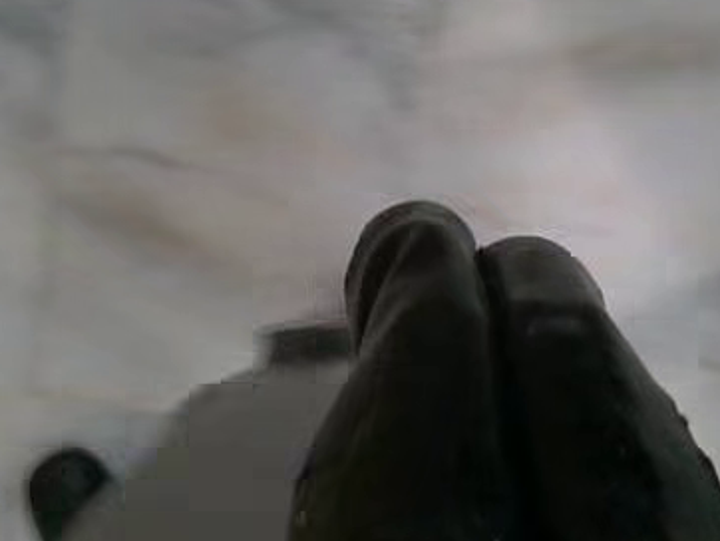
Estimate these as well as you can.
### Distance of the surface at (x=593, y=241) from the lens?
61.4 centimetres

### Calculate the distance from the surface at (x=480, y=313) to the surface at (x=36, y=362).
65.7 centimetres

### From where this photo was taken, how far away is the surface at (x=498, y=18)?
59.8 centimetres

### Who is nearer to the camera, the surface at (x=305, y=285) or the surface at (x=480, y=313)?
The surface at (x=480, y=313)

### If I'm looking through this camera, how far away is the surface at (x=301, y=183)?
62.8 centimetres

